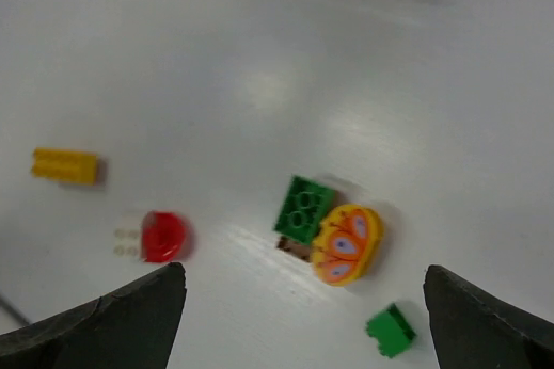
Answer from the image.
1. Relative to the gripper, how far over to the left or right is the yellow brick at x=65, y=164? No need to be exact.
For the yellow brick at x=65, y=164: 0.24 m left.
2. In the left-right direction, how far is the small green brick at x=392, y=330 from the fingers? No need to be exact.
Maybe 0.06 m right.
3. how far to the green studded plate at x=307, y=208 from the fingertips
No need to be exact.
Around 0.18 m to the green studded plate at x=307, y=208.
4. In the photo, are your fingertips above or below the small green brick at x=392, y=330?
In the photo, the fingertips are above the small green brick at x=392, y=330.
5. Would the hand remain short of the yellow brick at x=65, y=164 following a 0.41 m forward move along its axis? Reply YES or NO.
NO
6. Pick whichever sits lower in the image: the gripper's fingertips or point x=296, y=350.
Point x=296, y=350 is lower in the image.
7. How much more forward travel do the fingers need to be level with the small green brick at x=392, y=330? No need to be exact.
The small green brick at x=392, y=330: 0.05 m.
